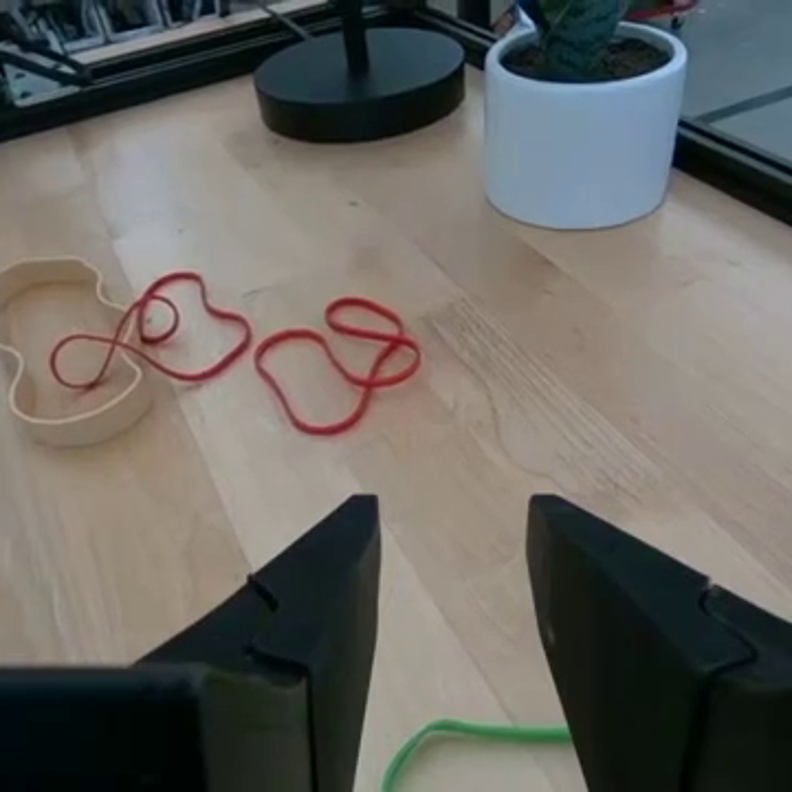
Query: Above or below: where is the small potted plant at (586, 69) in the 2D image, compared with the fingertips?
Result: The small potted plant at (586, 69) appears above the fingertips in the 2D image.
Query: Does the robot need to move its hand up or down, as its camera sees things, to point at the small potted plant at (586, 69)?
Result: In the gripper's camera frame, the direction toward the small potted plant at (586, 69) is up.
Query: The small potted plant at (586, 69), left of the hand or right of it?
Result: Compared with the jaws, the small potted plant at (586, 69) is off to the right.
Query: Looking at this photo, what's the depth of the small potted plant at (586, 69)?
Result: The small potted plant at (586, 69) is at a depth of 347 millimetres.
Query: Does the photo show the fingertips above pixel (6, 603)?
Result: Yes.
